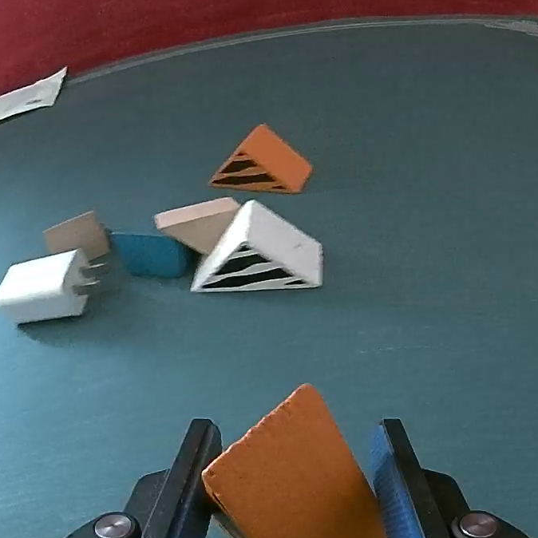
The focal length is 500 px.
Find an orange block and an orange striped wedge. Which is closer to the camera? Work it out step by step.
Orange block: pixel (298, 502), depth ≈ 10.2 cm
Orange striped wedge: pixel (263, 163), depth ≈ 26.1 cm
Compare the depths: 10.2 < 26.1
Closer: orange block
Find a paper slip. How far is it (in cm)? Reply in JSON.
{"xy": [11, 107], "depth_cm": 48.8}
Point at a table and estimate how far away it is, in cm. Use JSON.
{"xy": [458, 191], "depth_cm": 25.1}
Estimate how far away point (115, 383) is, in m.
0.189
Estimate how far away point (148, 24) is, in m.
0.533
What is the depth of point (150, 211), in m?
0.276
